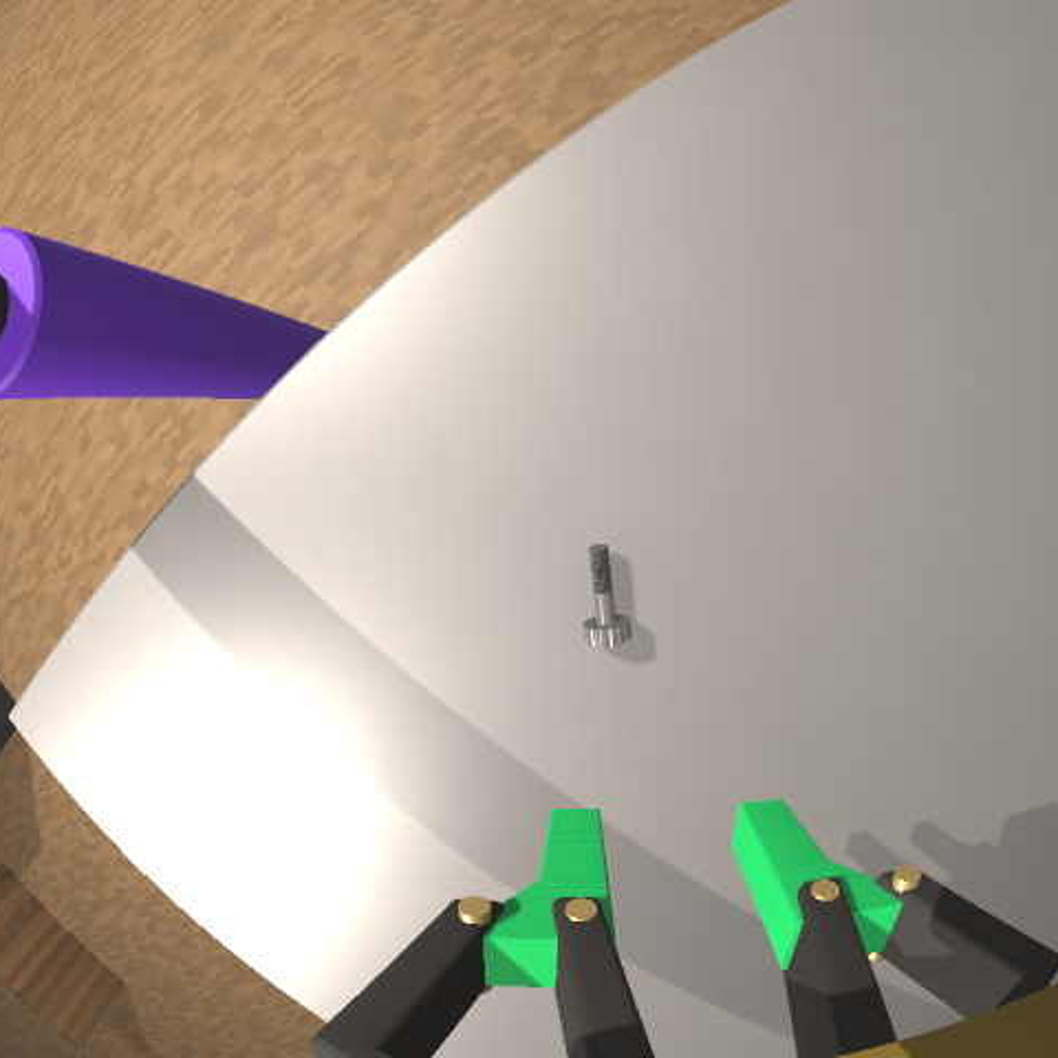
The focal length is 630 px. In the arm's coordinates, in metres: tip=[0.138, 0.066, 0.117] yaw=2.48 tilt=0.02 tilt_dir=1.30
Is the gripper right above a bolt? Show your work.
Bolt: pixel (607, 622)
Where the gripper would land: (603, 610)
Gap right in the picture ≈ 0.001 m
Gap up in the picture ≈ -0.005 m
Picture right, in the arm's axes = (cos(yaw), sin(yaw)) = (cos(2.48), sin(2.48)) = (-0.789, 0.614)
Picture up, in the arm's axes = (-sin(yaw), cos(yaw)) = (-0.614, -0.789)
Move = gap right × picture right + gap up × picture up = 0.001 × (-0.789, 0.614) + (-0.005) × (-0.614, -0.789) = (0.002, 0.005) m
Target = tip + move = (0.138, 0.066) + (0.002, 0.005) = (0.140, 0.071) m
Distance to move = √(0.002² + 0.005²) = 0.005 m
Lined up (within 0.02 m)? 0.005 < 0.02, so yes
